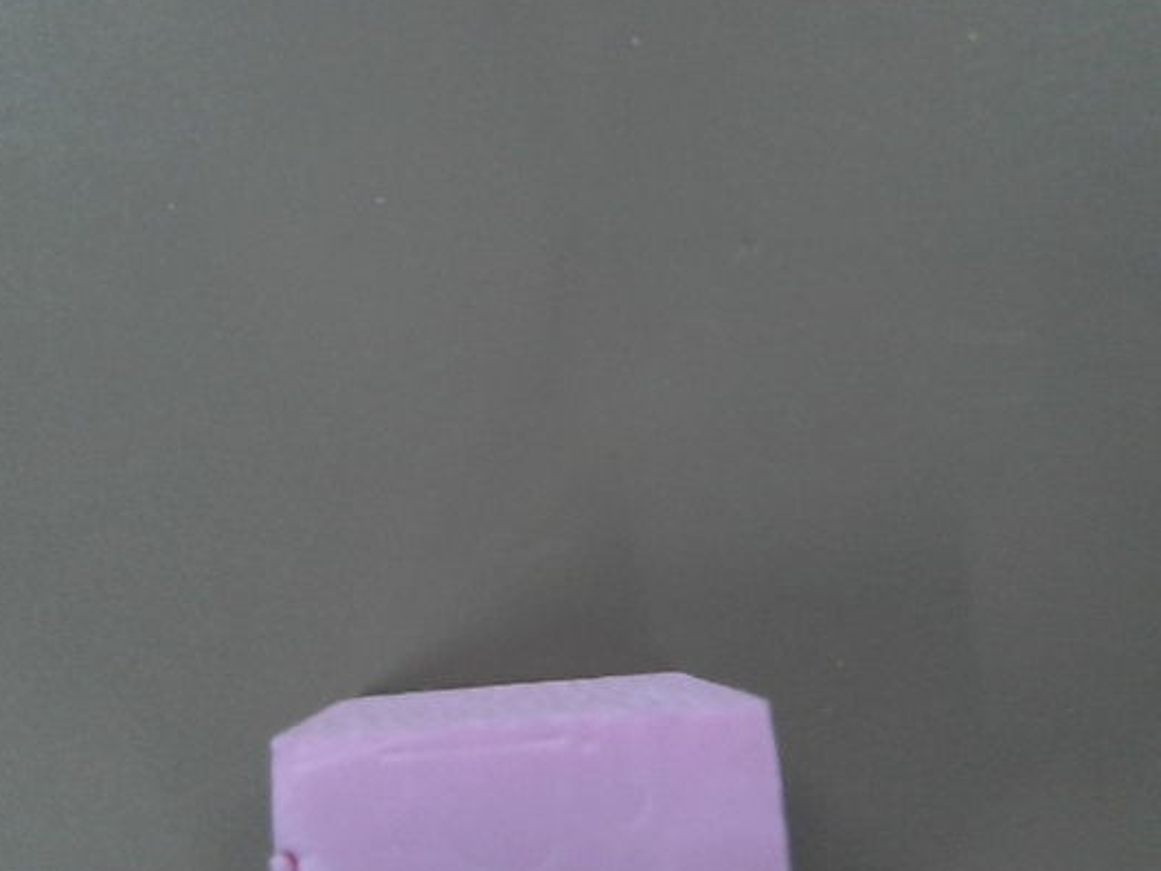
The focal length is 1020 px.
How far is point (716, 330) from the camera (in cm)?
19.6
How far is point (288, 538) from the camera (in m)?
0.195
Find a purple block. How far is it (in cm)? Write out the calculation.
Position in the image: (598, 797)
Endpoints: (273, 796), (780, 796)
Size in pixels = 780 - 273 = 507 px
Real size ≈ 6.6 cm
Depth = focal length · real size / size in pixels = 1020 · 6.6 / 507 = 13.3 cm
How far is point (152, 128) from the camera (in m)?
0.214
